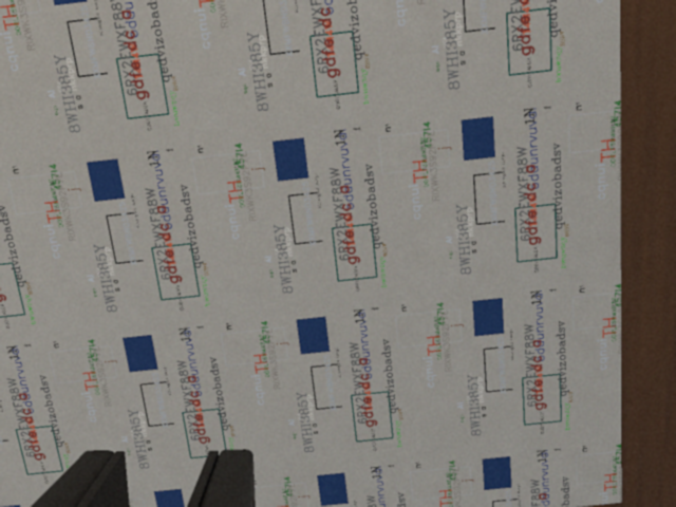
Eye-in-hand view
Question: How far is the point at (203, 233) from me, looking through this camera? In centimetres, please.
Answer: It's about 19.2 cm away.

Question: What distance is there between the point at (96, 419) and the point at (490, 125)? In centimetres, please.
Answer: That's roughly 16.5 cm.

Question: How far into the scene is the point at (72, 148), counting from the camera? In centimetres, please.
Answer: The depth is 18.6 cm.

Question: Where along the depth axis is the point at (469, 50), counting from the camera? In centimetres, please.
Answer: Roughly 17.9 cm.

